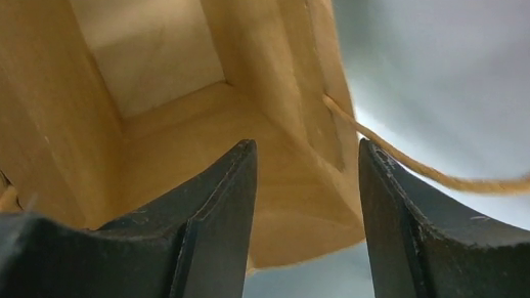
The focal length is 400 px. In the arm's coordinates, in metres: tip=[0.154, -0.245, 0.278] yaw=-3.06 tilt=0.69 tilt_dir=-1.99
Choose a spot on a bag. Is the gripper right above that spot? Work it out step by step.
Bag: at (156, 22)
Going straight down, the gripper lands at: (207, 44)
Error right in the picture: about -0.045 m
Error up in the picture: about 0.023 m
Picture right, in the arm's axes = (cos(yaw), sin(yaw)) = (cos(-3.06), sin(-3.06)) = (-0.997, -0.082)
Picture up, in the arm's axes = (-sin(yaw), cos(yaw)) = (0.082, -0.997)
Move = error right * picture right + error up * picture up = -0.045 * (-0.997, -0.082) + 0.023 * (0.082, -0.997) = (0.047, -0.019) m
New position = tip + move = (0.154, -0.245) + (0.047, -0.019) = (0.201, -0.264) m
Length of the move = sqrt(0.047^2 + (-0.019)^2) = 0.051 m
Lined up (within 0.02 m)? 0.051 >= 0.02, so no
